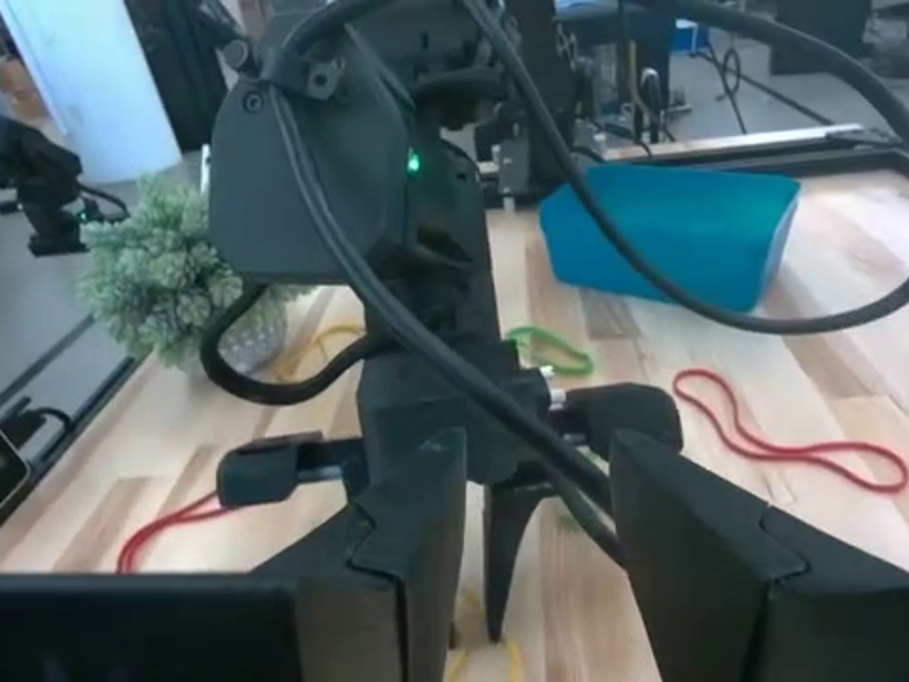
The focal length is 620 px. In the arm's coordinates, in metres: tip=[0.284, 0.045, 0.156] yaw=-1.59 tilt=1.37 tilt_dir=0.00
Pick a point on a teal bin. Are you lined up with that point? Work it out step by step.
Teal bin: at (720, 262)
Spot straight below the gripper: below the picture
Error right in the picture ≈ 0.150 m
Error up in the picture ≈ 0.327 m
Picture right, in the arm's axes = (cos(yaw), sin(yaw)) = (cos(-1.59), sin(-1.59)) = (-0.019, -1.000)
Picture up, in the arm's axes = (-sin(yaw), cos(yaw)) = (1.000, -0.019)
Move = error right × picture right + error up × picture up = 0.150 × (-0.019, -1.000) + 0.327 × (1.000, -0.019) = (0.324, -0.156) m
Target = tip + move = (0.284, 0.045) + (0.324, -0.156) = (0.608, -0.111) m
Distance to move = √(0.324² + (-0.156)²) = 0.360 m
Lined up (within 0.02 m)? 0.360 ≥ 0.02, so no
